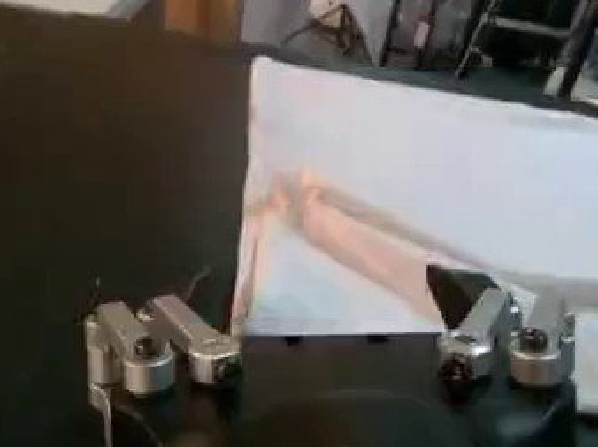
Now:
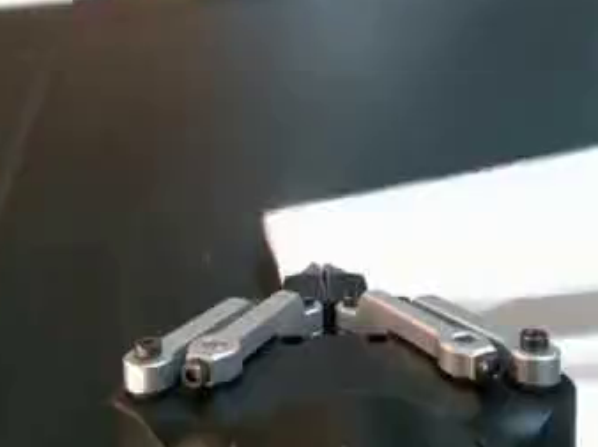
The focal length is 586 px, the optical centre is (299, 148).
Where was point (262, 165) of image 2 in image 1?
[210, 210]
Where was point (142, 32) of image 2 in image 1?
[132, 57]
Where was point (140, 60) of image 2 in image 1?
[118, 79]
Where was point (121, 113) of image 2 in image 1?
[72, 119]
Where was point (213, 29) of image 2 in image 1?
[208, 72]
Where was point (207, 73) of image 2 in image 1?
[185, 108]
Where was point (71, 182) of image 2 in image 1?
out of view
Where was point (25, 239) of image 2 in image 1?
out of view
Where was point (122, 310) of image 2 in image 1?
out of view
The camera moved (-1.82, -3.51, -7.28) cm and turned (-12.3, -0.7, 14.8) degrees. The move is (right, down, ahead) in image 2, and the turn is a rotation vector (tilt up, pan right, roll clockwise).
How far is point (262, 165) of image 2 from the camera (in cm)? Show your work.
In image 1: (210, 210)
Lens distortion: small
Without the rotation = (210, 210) rotated by (12.3, 0.7, -14.8) degrees = (220, 105)
Shift in y = 105 - 165 = -60 px
Pixels from centre = 105 - 148 = -43 px
Depth = (focal length * move down - pixels from centre * move ahead) / shift = (586 * (-3.51) - (-43) * (-7.28)) / (-60) = (-2056.86 - 313.04) / (-60) = -2369.9 / (-60) = 39.5 cm
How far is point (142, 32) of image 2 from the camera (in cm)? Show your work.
In image 1: (132, 57)
Lens distortion: small
Without the rotation = (132, 57) rotated by (12.3, 0.7, -14.8) degrees = (96, -28)
Shift in y = -28 - 32 = -60 px
Pixels from centre = -28 - 148 = -176 px
Depth = (focal length * move down - pixels from centre * move ahead) / shift = (586 * (-3.51) - (-176) * (-7.28)) / (-60) = (-2056.86 - 1281.28) / (-60) = -3338.14 / (-60) = 55.6 cm
